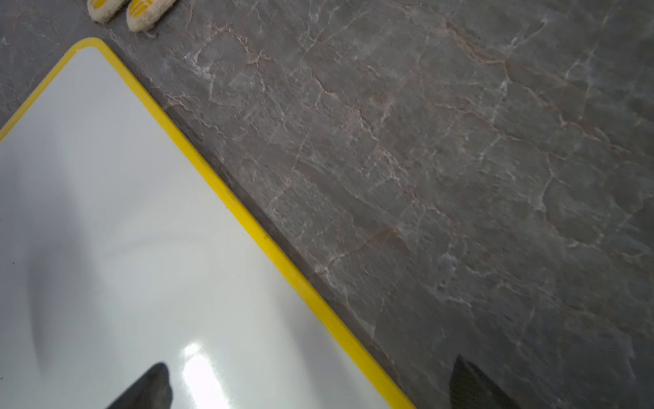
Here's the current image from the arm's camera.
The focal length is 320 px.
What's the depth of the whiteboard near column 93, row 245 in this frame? The camera is 163 millimetres from the whiteboard near column 93, row 245.
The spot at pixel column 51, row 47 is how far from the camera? 204 millimetres, roughly.
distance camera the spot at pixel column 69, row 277 The spot at pixel column 69, row 277 sits about 162 millimetres away.
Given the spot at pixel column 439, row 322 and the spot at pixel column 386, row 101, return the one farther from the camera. The spot at pixel column 386, row 101 is deeper.
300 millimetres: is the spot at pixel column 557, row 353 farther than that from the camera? No.
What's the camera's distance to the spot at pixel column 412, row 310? I'd estimate 125 millimetres.
